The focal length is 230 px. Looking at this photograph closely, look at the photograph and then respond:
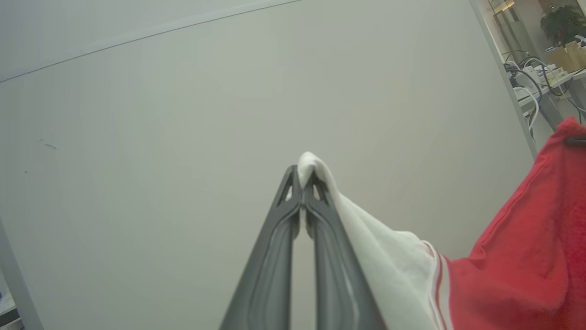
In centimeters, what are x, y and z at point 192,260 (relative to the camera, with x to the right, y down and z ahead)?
(-20.2, 20.9, 44.6)

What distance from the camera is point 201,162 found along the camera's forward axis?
0.46 m

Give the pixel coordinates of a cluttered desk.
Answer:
(540, 73)

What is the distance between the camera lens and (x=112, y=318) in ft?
1.42

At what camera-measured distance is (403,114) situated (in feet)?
1.57

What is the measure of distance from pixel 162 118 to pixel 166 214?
0.20 metres

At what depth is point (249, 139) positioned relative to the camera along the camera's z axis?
0.46 metres

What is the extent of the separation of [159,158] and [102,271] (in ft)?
0.85

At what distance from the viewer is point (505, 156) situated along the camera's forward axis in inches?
20.16

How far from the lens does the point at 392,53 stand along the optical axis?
478mm

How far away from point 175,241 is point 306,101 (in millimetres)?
390

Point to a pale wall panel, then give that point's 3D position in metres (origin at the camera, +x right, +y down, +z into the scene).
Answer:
[228, 114], at (-0.132, -0.089, 0.459)

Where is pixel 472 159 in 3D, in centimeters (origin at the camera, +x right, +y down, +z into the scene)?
(39.8, 0.5, 48.5)

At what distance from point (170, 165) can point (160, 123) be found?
0.09 m

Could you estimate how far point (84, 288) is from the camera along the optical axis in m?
0.43

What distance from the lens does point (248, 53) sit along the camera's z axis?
443mm
